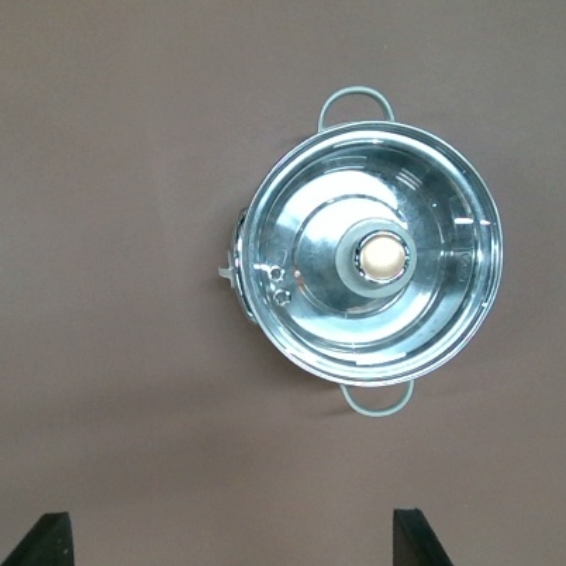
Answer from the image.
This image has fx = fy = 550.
width across the pot at (365,269) (millimeters):
244
